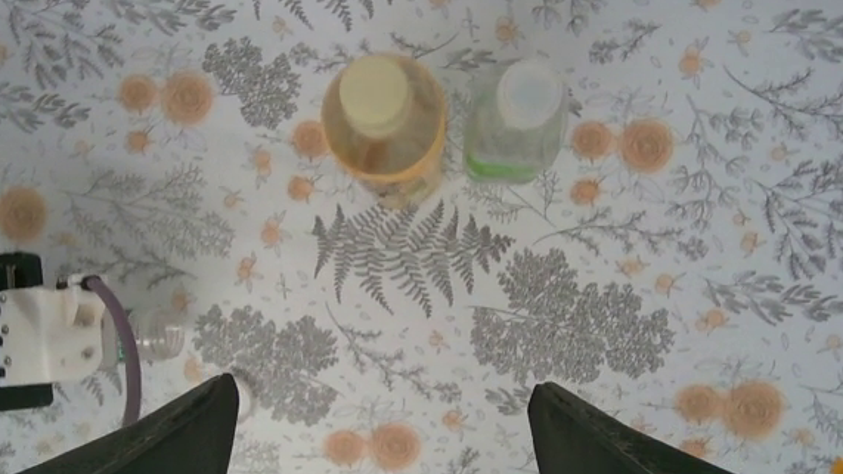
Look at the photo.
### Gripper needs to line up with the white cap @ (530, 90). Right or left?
right

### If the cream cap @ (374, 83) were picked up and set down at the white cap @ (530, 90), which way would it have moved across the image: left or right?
right

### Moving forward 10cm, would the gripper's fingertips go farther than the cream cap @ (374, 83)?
no

